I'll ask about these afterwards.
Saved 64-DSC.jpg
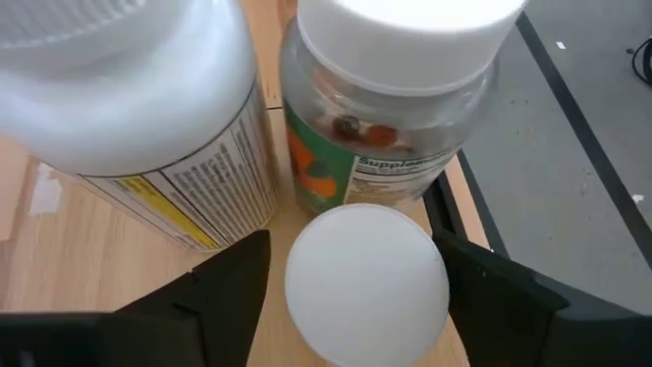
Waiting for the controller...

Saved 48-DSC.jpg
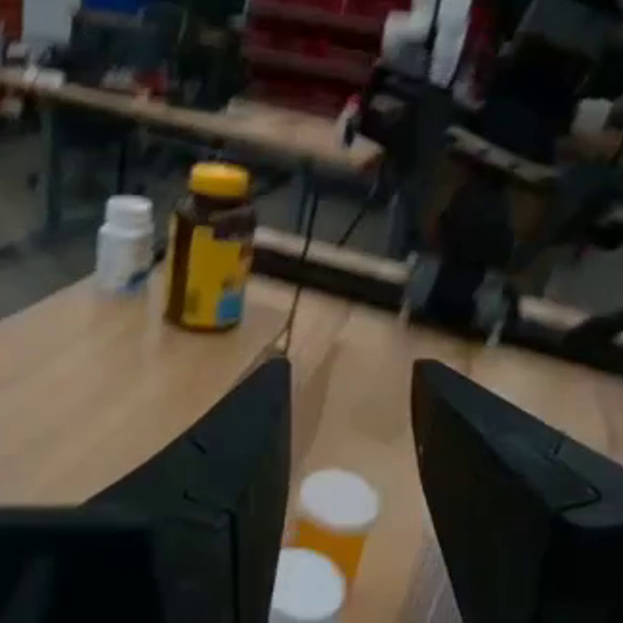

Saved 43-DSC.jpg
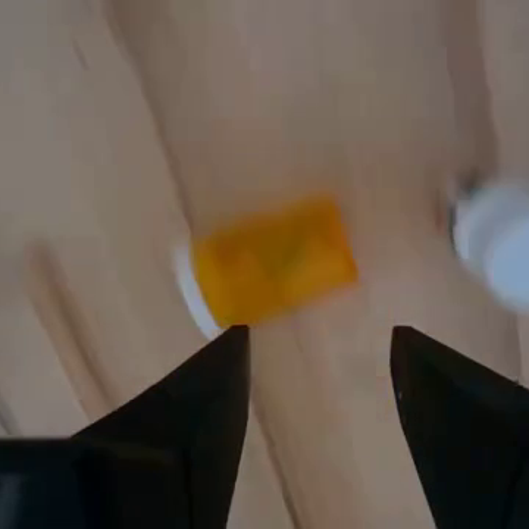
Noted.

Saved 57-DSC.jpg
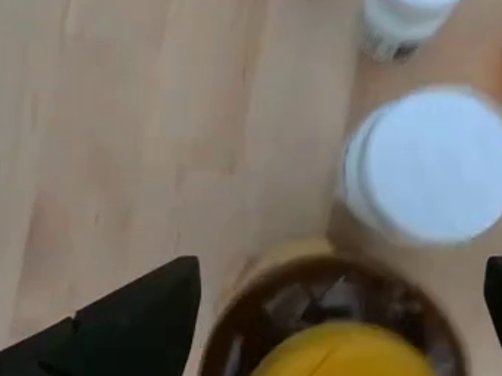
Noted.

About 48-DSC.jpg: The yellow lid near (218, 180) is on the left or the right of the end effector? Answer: left
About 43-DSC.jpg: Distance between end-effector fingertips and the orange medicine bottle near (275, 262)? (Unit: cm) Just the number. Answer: 8.9
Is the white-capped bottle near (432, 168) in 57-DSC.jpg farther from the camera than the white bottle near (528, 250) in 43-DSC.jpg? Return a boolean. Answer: false
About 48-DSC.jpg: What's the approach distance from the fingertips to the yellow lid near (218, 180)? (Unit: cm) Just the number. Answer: 41.1
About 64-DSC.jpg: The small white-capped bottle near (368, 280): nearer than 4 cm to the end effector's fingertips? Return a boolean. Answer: true
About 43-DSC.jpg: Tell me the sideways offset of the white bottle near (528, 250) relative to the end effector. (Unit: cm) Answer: right by 6.8
